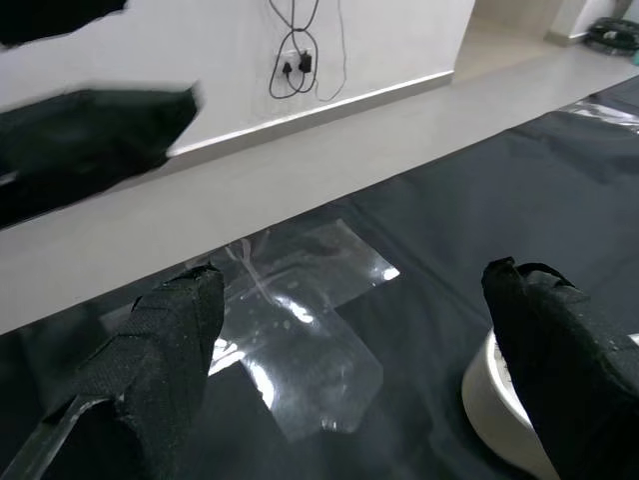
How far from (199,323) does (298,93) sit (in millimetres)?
1359

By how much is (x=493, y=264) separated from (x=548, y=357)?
0.031 meters

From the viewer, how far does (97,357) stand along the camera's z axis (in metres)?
0.068

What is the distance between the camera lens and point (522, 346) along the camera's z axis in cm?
8.3

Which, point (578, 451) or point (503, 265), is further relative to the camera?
point (503, 265)

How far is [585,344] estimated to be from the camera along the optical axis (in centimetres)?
6.6

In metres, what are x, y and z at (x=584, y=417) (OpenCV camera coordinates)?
(0.044, 0.031, 0.066)

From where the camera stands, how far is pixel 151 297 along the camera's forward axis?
0.086m

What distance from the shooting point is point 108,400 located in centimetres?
6.2

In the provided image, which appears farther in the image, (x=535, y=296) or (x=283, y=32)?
(x=283, y=32)

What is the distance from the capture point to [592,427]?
6.5 cm

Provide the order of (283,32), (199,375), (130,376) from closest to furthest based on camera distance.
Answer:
(130,376), (199,375), (283,32)

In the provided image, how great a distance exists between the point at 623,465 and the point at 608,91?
2.113ft

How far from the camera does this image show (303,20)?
121.2 cm

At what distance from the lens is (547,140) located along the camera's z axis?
0.539m

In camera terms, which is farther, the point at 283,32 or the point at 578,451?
the point at 283,32

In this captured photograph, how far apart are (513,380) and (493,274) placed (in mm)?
24

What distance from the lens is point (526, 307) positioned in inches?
3.21

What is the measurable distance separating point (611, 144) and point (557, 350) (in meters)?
0.541

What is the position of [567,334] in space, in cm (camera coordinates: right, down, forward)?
(4.4, 1.8, 7.0)

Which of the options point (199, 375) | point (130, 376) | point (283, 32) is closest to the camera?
point (130, 376)

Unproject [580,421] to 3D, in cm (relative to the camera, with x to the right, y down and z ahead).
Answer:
(4.4, 3.2, 6.7)
